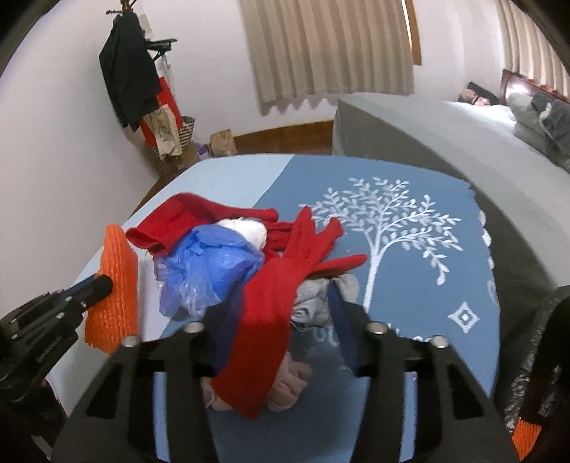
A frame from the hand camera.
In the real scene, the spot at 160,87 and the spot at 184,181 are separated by 0.83 m, point to point.
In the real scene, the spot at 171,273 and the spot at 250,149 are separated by 2.07 m, point to point.
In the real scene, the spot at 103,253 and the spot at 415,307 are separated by 0.29 m, point to point.
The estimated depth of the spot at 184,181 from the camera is 0.43 m.
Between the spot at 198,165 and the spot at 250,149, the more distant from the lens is the spot at 250,149.
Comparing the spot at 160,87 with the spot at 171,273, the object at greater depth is the spot at 160,87.
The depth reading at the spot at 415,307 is 0.15 m.
